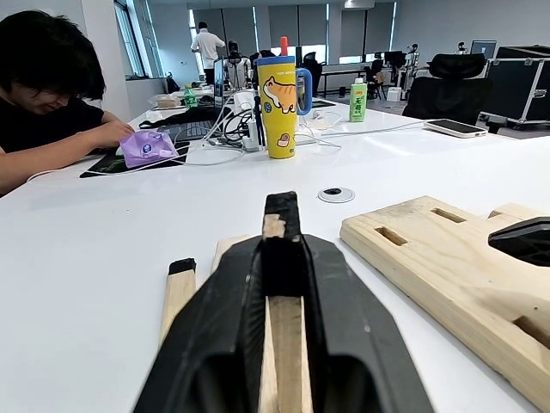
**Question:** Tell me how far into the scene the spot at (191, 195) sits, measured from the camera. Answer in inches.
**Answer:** It's roughly 18.4 inches from the lens.

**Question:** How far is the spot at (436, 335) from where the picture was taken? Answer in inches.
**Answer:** That's 7.6 inches.

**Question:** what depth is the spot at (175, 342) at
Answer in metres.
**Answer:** The depth is 0.055 metres.

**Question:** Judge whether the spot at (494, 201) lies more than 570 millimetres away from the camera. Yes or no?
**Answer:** No.

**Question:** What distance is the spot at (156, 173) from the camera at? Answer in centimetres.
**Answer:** Around 60.5 centimetres.

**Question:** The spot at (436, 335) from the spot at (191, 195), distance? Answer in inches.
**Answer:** approx 16.2 inches

